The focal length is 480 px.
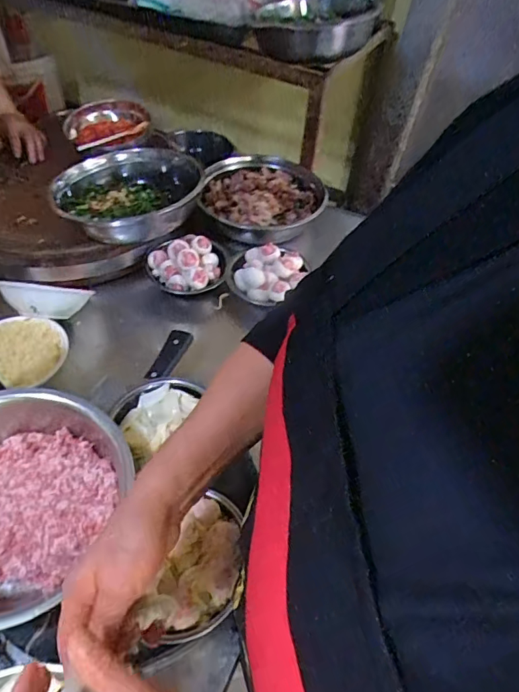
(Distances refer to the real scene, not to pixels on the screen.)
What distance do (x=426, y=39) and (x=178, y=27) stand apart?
0.610 metres

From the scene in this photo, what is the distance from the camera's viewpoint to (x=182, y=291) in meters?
0.816

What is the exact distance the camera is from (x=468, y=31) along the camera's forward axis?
1.188 meters

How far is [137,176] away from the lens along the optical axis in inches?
35.85

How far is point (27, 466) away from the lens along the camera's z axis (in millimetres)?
535

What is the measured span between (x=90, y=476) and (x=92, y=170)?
23.66 inches

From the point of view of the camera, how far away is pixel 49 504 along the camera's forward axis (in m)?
0.507

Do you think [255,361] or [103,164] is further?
[103,164]

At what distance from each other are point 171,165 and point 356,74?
0.579 metres

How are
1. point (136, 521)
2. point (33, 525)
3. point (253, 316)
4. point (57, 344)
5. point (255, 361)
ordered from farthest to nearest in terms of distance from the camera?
point (253, 316), point (57, 344), point (33, 525), point (255, 361), point (136, 521)

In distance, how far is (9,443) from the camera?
1.812 feet

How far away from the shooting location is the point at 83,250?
804 mm

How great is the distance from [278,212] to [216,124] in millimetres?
872

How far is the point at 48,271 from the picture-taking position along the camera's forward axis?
2.654 feet

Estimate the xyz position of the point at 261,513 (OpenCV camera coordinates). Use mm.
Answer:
(1, 101, 288)

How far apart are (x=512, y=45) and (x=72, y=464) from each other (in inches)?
55.60

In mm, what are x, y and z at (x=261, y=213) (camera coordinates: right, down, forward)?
(3, -260, 945)

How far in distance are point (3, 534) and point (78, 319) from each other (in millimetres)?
369

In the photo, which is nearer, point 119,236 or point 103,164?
point 119,236

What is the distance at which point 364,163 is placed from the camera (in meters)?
1.338

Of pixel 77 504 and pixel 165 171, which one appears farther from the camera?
pixel 165 171

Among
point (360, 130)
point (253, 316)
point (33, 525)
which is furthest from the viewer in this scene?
point (360, 130)

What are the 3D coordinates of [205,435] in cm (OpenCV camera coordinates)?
(-4.5, 7.4, 40.0)
